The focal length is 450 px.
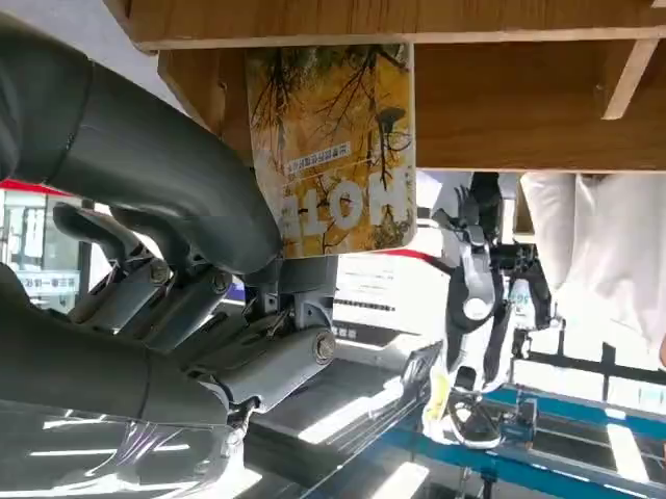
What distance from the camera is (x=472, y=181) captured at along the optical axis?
195.3cm

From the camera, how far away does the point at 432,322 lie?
8.00 metres

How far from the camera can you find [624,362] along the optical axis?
7.67 meters

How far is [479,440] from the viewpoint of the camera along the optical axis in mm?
2047

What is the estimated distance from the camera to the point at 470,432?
206.4 centimetres
